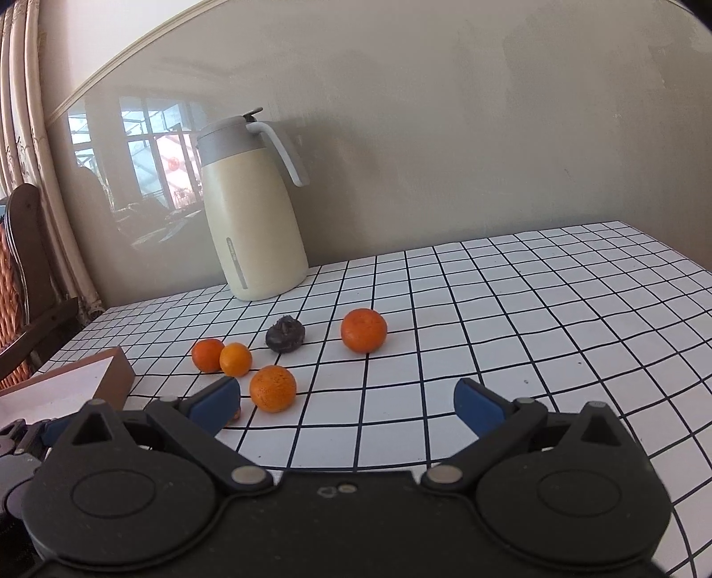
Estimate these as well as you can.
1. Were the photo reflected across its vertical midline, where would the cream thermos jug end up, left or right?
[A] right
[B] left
A
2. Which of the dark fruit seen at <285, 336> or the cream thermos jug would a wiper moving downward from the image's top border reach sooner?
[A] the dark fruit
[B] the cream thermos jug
B
